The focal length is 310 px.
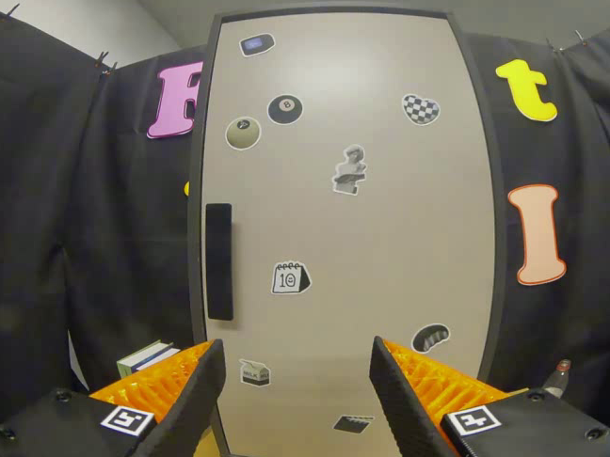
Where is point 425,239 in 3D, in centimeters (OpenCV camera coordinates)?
(13.6, 1.4, 33.2)

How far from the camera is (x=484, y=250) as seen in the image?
32.5 cm

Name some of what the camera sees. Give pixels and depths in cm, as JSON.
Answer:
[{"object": "shoe cabinet door", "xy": [345, 229], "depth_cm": 33.9}, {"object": "handle", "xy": [218, 260], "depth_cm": 33.5}]

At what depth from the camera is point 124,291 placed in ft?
2.70

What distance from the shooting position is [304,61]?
13.89 inches

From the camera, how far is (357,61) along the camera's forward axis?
34.7cm

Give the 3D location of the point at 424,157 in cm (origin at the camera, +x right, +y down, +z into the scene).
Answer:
(13.9, -9.5, 33.4)

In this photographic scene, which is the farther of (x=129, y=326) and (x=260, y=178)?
(x=129, y=326)

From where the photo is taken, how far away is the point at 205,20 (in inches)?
83.54

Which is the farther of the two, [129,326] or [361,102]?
[129,326]

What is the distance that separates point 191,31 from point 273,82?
9.765 ft

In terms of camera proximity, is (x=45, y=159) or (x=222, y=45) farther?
(x=45, y=159)

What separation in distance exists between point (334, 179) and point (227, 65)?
242mm

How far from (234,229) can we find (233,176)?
2.84 inches

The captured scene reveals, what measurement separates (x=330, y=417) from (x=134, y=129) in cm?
105.7

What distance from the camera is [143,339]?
31.60 inches

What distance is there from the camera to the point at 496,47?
77.3 cm

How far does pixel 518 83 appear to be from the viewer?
0.75 meters
